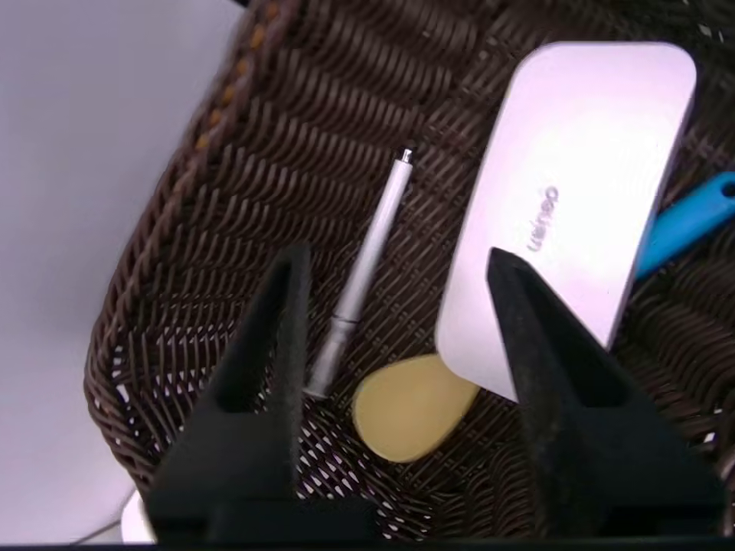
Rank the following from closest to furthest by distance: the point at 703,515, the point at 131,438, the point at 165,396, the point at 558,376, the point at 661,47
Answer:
the point at 703,515, the point at 558,376, the point at 661,47, the point at 131,438, the point at 165,396

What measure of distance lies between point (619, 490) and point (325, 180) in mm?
179

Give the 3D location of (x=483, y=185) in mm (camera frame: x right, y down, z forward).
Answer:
(43, -33, 182)

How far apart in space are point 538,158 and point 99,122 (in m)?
0.150

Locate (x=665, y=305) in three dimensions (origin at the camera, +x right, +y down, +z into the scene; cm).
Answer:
(11.1, 1.1, 18.3)

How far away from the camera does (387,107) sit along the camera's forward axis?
0.710 feet

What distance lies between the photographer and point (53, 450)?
0.276m

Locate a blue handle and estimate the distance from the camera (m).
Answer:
(697, 218), 0.172 m

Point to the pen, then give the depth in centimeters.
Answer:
(364,268), 25.5 centimeters

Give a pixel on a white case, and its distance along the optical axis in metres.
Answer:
(570, 200), 0.166 metres

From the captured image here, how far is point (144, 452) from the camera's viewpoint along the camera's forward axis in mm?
209

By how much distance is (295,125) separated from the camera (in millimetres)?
194

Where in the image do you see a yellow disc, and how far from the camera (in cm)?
(409, 406), 21.8 cm

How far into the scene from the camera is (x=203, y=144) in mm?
179

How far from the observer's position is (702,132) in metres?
0.185

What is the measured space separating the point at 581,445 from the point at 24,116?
171 mm

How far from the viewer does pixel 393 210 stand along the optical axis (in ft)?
0.808

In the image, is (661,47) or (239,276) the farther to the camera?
(239,276)

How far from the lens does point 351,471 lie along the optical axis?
249mm

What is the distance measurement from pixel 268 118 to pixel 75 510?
0.322 metres

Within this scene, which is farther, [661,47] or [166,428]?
[166,428]
